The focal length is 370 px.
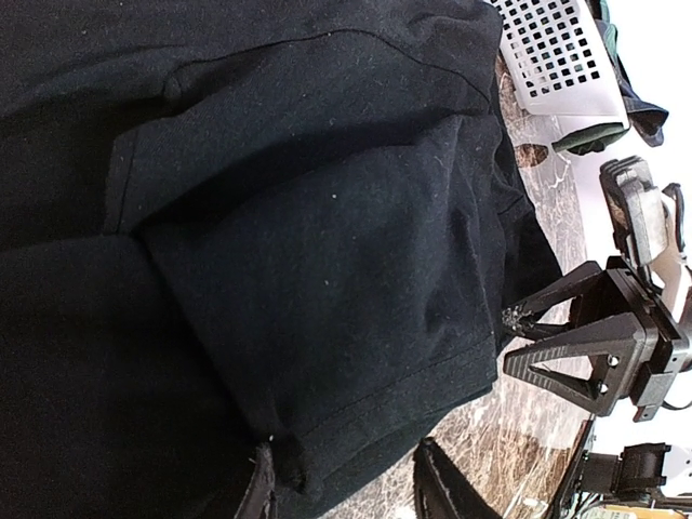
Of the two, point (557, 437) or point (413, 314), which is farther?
point (557, 437)

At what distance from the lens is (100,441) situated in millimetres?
78

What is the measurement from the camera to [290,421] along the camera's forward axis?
106 mm

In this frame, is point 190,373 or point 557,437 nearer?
point 190,373

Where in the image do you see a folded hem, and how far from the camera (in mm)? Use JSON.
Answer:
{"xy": [378, 423], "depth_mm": 128}

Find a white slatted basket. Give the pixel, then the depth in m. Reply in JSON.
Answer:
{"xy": [551, 55], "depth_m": 0.265}

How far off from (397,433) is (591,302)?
0.546 ft

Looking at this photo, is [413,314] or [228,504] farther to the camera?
[413,314]

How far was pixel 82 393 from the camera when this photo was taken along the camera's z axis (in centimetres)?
7.7

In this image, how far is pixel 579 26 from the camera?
227 mm

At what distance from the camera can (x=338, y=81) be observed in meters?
0.138

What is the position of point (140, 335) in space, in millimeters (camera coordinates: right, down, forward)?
(-51, 19, 86)

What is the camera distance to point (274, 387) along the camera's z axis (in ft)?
0.330

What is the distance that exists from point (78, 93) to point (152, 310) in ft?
0.211

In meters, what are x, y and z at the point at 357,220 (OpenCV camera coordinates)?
(0.006, -0.013, 0.114)

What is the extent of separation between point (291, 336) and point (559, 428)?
1.323 ft

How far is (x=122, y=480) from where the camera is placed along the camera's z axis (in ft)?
0.259

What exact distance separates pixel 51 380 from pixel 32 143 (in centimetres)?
6.2

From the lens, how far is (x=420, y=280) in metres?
0.129
